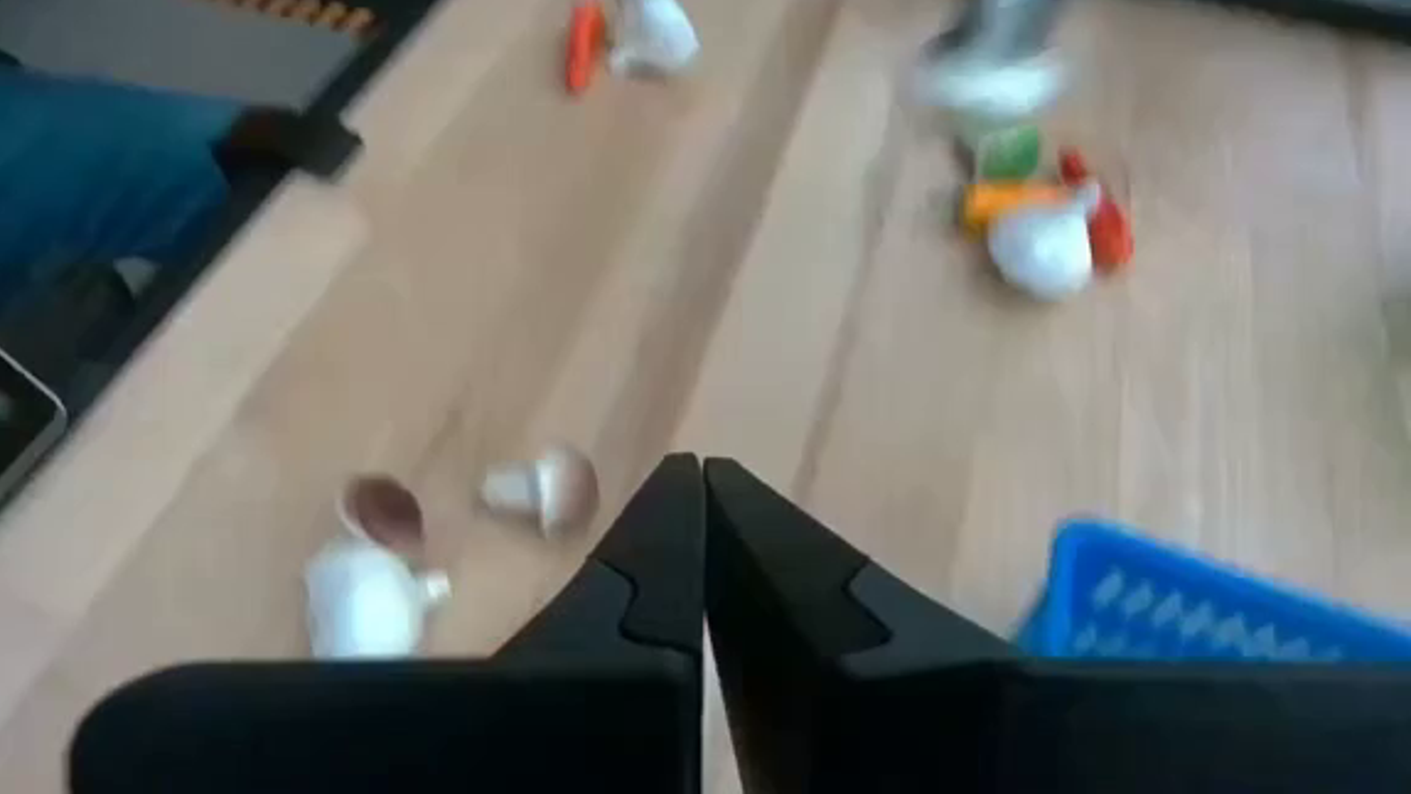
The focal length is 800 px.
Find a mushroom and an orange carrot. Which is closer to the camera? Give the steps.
Mushroom: pixel (539, 487), depth ≈ 22.7 cm
Orange carrot: pixel (588, 20), depth ≈ 36.1 cm
Depths: 22.7 < 36.1
Closer to the camera: mushroom
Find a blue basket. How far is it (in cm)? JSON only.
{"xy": [1141, 601], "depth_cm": 19.7}
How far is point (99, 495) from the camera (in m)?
0.25
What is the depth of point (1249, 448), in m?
0.27
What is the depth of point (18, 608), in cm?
22.8
